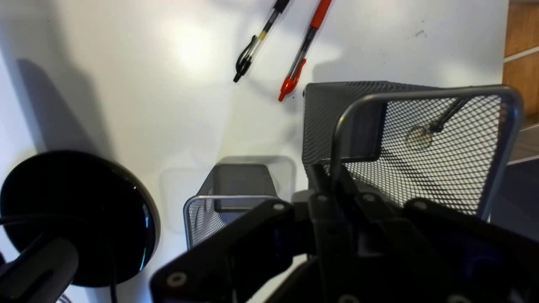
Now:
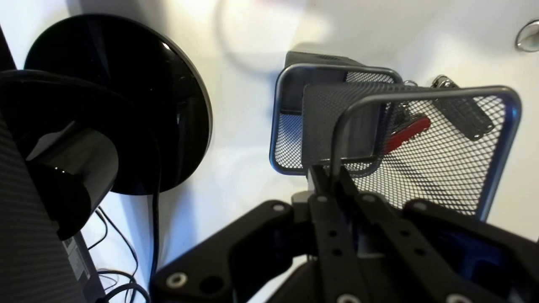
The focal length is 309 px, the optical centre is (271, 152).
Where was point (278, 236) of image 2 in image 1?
on the gripper
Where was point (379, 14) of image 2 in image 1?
[286, 133]
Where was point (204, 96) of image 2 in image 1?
[148, 204]
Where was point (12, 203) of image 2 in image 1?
out of view
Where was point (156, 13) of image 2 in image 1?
[106, 146]
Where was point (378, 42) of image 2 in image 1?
[290, 153]
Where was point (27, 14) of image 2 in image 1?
[4, 154]
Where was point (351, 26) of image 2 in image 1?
[265, 143]
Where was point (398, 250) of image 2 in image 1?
on the gripper
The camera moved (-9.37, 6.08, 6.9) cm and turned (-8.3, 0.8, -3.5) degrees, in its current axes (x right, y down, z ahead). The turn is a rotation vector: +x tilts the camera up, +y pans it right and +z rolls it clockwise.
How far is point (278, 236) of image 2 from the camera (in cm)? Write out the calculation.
Same point in image 1: it moves with the camera, so can't triangulate
Depth by eye ≈ 11.7 cm
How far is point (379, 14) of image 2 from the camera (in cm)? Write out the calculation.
Same point in image 1: (286, 133)
Lens distortion: small
Corrected for the turn = (286, 133) rotated by (8.3, -0.8, 3.5) degrees = (284, 88)
Shift in x = 284 - 379 = -95 px
Pixels from centre = 284 - 271 = 13 px
Depth = (focal length * move right - pixels from centre * move ahead) / shift = (309 * (-9.37) - 13 * 6.9) / (-95) = (-2895.33 - 89.7) / (-95) = -2985.03 / (-95) = 31.4 cm
